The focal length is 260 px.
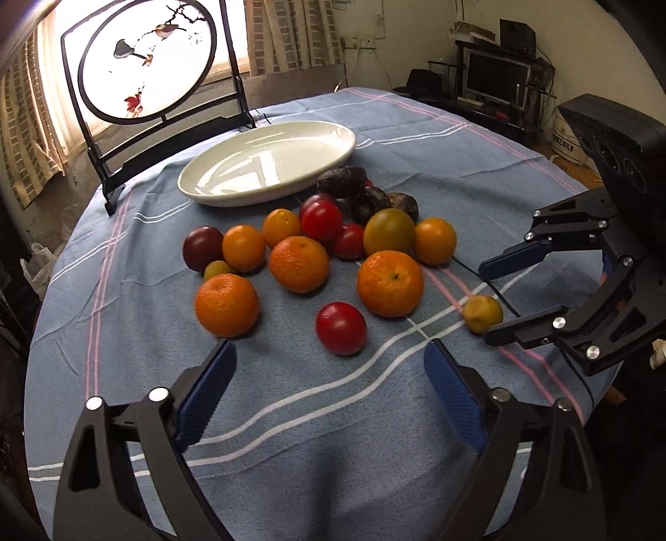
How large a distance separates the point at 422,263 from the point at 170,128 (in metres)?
1.22

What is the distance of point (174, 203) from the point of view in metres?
0.32

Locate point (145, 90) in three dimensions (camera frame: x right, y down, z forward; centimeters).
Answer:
(-35.6, -35.6, 30.1)

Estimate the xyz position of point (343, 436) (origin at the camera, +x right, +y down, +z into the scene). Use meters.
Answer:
(0.008, 0.085, 0.115)

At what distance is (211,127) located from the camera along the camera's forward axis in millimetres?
437

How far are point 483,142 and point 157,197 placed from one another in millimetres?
571

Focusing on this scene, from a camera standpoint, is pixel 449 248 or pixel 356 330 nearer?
pixel 356 330

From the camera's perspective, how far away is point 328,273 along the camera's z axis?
7.84 inches

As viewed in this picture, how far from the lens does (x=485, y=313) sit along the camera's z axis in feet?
0.45

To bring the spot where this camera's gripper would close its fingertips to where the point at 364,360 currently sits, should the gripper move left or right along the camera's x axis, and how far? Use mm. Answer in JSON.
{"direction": "right", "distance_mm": 22}

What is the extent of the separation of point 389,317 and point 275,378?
8.3cm

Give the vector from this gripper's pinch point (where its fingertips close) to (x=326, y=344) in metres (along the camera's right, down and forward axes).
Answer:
(-0.001, 0.005, 0.012)

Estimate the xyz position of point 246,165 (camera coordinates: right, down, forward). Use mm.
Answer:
(-125, -164, 347)

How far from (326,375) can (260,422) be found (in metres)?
0.05

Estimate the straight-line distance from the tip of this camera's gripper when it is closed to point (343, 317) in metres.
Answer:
0.02

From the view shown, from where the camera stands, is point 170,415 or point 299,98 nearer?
point 170,415

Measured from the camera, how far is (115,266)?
0.24 meters

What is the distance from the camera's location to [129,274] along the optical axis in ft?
0.69

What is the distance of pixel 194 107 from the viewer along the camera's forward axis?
1.268 feet

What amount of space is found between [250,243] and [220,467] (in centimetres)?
16.2

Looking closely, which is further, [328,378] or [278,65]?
[278,65]

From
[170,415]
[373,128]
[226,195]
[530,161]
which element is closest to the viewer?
[170,415]

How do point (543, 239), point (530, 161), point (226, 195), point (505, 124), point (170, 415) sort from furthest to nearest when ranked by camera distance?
point (505, 124) > point (530, 161) > point (226, 195) > point (543, 239) > point (170, 415)

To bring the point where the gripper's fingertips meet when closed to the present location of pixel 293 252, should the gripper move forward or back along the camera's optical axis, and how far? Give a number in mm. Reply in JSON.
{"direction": "forward", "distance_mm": 43}

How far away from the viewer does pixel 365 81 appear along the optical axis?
42.63 inches

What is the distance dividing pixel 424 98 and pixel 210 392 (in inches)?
57.84

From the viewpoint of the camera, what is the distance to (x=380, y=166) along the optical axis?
310 mm
